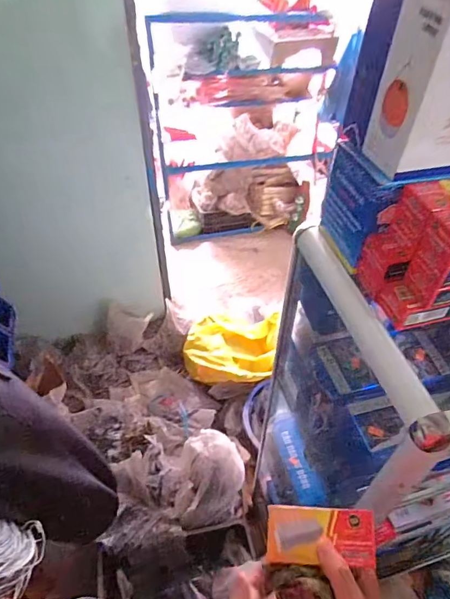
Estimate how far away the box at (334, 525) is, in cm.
44.4
